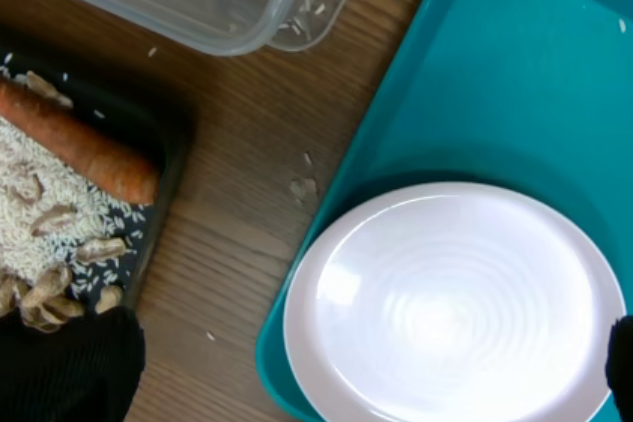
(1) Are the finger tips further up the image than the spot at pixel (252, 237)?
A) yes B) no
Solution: B)
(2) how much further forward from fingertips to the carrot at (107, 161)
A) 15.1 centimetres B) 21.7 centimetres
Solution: A)
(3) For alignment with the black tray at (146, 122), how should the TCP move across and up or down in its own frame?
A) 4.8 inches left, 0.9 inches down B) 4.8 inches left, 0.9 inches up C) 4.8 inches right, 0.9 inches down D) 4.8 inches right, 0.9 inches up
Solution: A)
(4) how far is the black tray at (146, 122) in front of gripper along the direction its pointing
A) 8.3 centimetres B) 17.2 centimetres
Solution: B)
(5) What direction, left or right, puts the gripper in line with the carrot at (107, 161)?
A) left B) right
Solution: A)
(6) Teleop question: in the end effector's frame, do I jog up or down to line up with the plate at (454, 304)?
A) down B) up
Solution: A)
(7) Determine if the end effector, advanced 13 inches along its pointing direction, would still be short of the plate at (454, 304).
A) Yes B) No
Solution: B)
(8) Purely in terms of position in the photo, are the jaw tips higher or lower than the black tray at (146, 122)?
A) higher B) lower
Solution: B)
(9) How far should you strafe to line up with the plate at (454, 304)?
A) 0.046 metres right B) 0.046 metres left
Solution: A)
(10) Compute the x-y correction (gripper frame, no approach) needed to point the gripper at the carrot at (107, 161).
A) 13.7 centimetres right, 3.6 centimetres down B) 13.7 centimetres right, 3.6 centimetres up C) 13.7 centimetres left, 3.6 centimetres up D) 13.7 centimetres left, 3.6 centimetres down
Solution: D)
